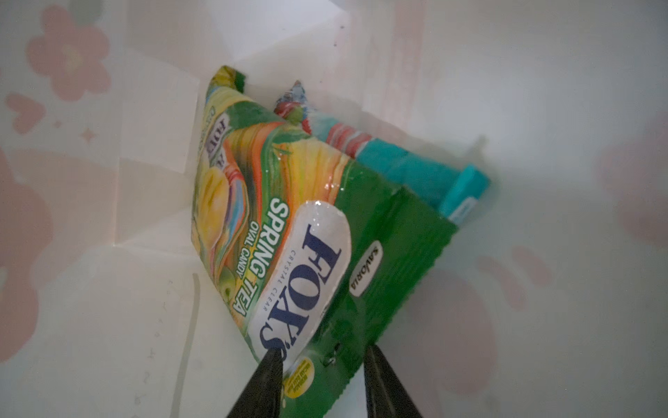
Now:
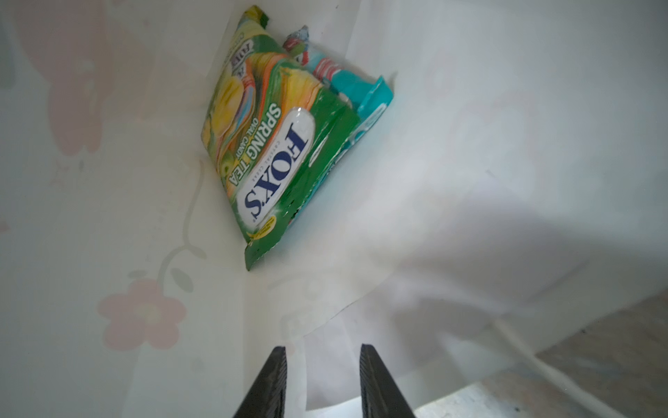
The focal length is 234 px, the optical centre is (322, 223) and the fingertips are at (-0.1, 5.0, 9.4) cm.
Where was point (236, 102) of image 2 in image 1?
[223, 202]
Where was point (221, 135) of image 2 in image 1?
[213, 247]
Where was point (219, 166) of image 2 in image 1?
[218, 287]
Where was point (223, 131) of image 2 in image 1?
[213, 241]
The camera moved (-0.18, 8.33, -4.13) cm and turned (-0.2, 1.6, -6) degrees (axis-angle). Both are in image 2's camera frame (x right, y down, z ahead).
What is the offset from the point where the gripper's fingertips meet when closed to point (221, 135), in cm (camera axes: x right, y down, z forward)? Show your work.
Same point in image 1: (213, 247)
Lens distortion: small
Corrected for the turn = (213, 247) rotated by (0.2, -1.6, 6) degrees = (203, 234)
Parallax in y = 234 - 135 = 99 px
Pixels from centre = 234 - 223 = 11 px
Depth = (focal length × move down - pixels from centre × move ahead) / parallax = (234 × 8.33 - 11 × (-4.13)) / 99 = (1949.22 - (-45.43)) / 99 = 1994.65 / 99 = 20.1 cm
Right of the camera ≈ -8.7 cm
Down from the camera ≈ -7.1 cm
Offset = (right, down, depth) - fingertips = (-8.7, -7.1, 20.1) - (-0.1, 5.0, 9.4) = (-8.6, -12.1, 10.7) cm
If I closed now, would that point be between the fingertips? no
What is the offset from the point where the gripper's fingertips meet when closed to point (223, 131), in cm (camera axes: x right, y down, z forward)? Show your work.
Same point in image 1: (213, 241)
Lens distortion: small
Corrected for the turn = (213, 241) rotated by (0.2, -1.6, 6) degrees = (204, 228)
Parallax in y = 228 - 131 = 97 px
Pixels from centre = 228 - 223 = 5 px
Depth = (focal length × move down - pixels from centre × move ahead) / parallax = (234 × 8.33 - 5 × (-4.13)) / 97 = (1949.22 - (-20.65)) / 97 = 1969.87 / 97 = 20.3 cm
Right of the camera ≈ -8.6 cm
Down from the camera ≈ -7.5 cm
Offset = (right, down, depth) - fingertips = (-8.6, -7.5, 20.3) - (-0.1, 5.0, 9.4) = (-8.5, -12.5, 10.9) cm
If I closed now, would that point be between the fingertips? no
